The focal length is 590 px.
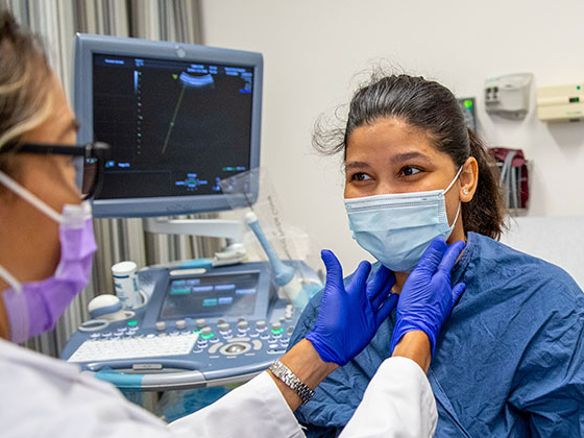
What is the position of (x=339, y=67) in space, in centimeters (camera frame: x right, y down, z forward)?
(21, -67, 262)

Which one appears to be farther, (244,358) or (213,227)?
(213,227)

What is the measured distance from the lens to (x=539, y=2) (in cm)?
216

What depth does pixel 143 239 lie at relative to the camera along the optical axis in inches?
99.3

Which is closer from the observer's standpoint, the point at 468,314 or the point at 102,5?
the point at 468,314

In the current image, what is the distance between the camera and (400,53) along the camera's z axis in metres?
2.47

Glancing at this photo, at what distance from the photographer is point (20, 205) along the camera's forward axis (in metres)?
0.69

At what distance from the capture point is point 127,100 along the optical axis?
1.83 m

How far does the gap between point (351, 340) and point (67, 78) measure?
5.13ft

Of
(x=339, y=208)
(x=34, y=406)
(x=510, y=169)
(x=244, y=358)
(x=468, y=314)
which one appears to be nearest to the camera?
(x=34, y=406)

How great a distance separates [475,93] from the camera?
233 centimetres

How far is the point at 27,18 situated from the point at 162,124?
0.61 m

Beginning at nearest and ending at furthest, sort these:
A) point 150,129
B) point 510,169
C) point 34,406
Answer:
point 34,406
point 150,129
point 510,169

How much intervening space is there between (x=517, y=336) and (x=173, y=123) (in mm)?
1248

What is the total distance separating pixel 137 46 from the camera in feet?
5.89

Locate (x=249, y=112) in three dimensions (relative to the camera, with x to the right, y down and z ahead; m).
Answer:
(-0.14, -0.36, 2.01)

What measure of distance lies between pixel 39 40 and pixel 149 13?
6.34 feet

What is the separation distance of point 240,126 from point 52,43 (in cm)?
72

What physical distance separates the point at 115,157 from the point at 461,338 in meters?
1.19

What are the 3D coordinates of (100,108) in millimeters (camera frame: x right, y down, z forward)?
(-564, -325, 1794)

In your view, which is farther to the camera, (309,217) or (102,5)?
(309,217)

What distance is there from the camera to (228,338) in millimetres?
1666

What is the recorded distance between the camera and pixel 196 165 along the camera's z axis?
195cm
